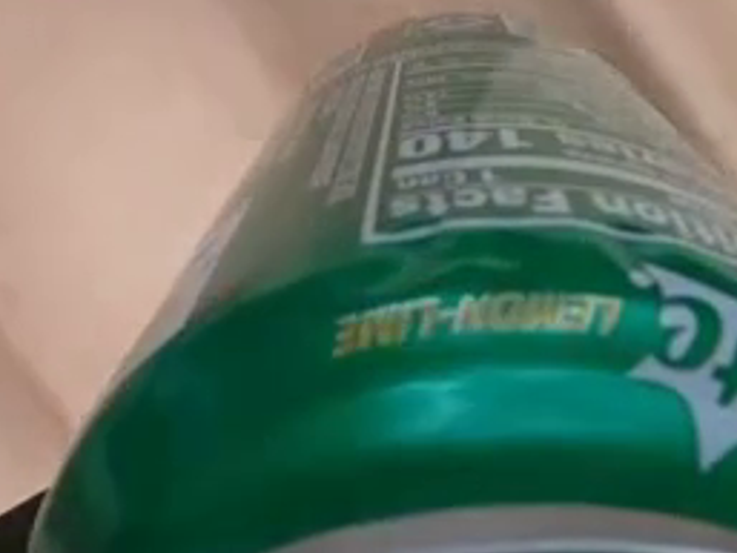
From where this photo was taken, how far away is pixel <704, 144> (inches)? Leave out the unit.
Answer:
8.2
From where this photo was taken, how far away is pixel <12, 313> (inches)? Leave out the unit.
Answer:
10.8
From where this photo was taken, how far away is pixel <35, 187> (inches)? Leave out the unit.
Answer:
10.6
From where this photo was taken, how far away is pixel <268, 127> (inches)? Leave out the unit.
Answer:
10.3
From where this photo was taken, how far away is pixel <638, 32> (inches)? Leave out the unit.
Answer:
8.1
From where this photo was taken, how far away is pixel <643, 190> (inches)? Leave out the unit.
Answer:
2.8
